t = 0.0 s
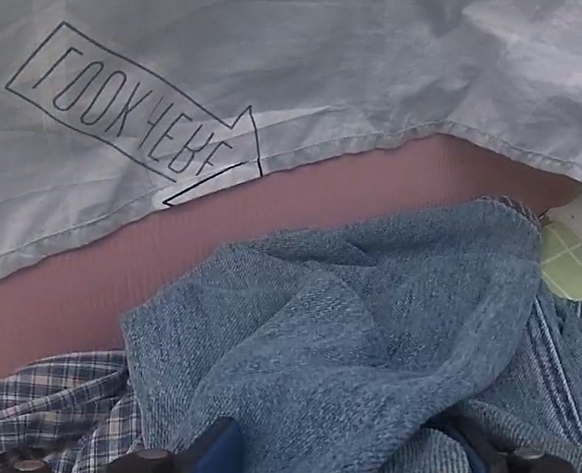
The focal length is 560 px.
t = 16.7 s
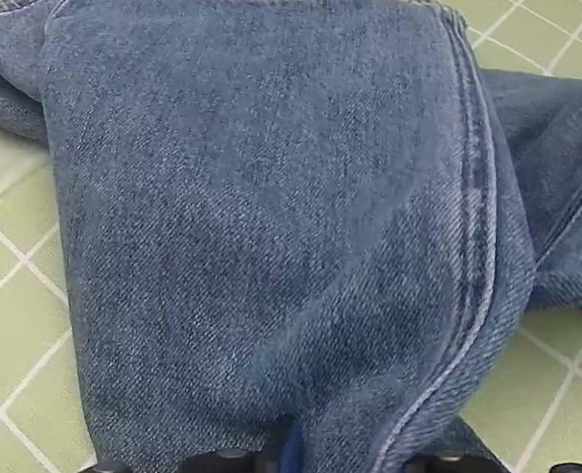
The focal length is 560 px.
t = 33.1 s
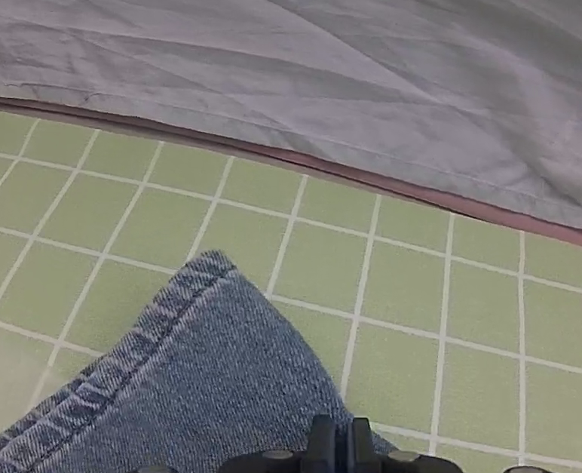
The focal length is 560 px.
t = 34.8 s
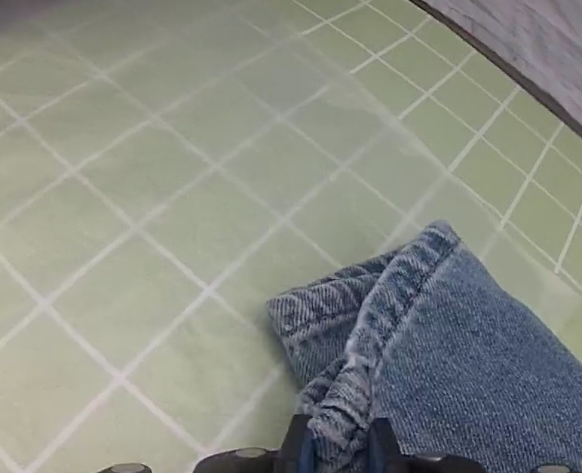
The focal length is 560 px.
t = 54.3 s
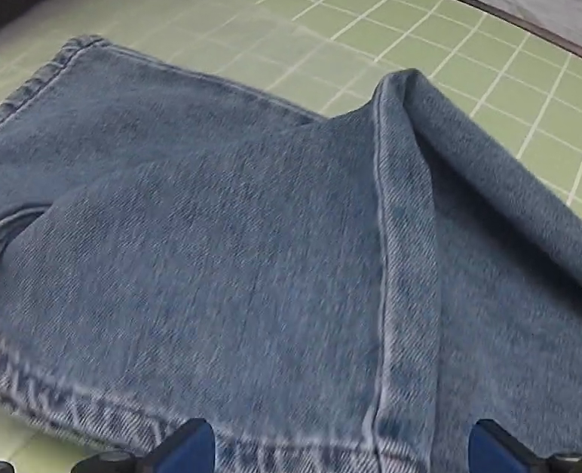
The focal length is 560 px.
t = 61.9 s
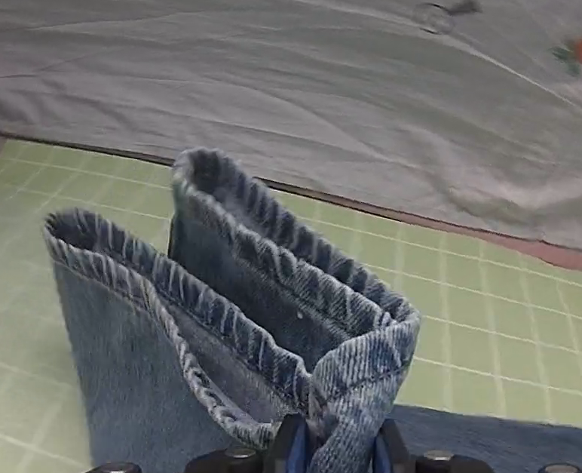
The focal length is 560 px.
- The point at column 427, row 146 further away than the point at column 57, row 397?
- Yes
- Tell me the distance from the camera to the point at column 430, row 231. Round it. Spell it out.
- Fifty-one centimetres
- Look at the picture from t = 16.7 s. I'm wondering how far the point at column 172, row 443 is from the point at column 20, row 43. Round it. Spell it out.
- Twenty centimetres
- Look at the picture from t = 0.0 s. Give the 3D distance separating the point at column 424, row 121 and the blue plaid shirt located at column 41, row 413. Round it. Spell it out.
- Twenty-five centimetres
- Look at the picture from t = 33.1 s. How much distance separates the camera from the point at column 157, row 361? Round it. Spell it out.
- Twenty centimetres
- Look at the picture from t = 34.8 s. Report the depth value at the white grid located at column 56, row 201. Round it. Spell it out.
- Twenty-one centimetres
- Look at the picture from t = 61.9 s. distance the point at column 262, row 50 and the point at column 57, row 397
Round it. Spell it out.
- Thirty-four centimetres
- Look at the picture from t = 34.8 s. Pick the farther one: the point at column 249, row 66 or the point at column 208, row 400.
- The point at column 249, row 66
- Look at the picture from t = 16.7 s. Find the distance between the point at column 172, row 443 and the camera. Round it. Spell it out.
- Fifteen centimetres
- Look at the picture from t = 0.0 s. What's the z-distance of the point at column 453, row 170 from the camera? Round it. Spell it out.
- Thirty-four centimetres
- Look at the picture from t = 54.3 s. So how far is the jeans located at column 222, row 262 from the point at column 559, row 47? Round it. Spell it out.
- Thirty-four centimetres
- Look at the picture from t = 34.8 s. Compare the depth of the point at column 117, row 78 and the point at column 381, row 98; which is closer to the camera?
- The point at column 117, row 78
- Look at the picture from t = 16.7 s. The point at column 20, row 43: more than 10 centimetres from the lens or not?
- Yes
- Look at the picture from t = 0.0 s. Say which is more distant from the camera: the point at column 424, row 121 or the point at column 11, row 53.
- The point at column 424, row 121
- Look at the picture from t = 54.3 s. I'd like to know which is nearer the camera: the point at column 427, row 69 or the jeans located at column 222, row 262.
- The jeans located at column 222, row 262
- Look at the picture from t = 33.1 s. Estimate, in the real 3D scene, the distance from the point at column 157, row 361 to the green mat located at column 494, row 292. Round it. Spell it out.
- Fifteen centimetres
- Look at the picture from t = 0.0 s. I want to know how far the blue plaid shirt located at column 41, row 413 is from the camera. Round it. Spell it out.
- Twenty centimetres
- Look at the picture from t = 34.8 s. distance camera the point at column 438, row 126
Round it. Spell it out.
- Thirty centimetres
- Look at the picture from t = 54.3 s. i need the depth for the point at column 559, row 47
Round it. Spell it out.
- Forty centimetres
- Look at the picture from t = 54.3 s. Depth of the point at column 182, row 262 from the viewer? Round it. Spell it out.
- Twenty-four centimetres
